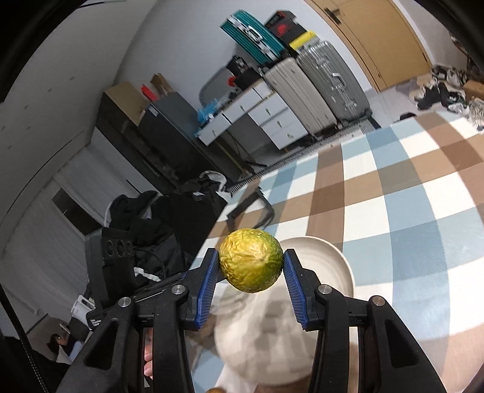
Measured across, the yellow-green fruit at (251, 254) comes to 39 millimeters.
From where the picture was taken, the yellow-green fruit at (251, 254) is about 105 millimeters away.
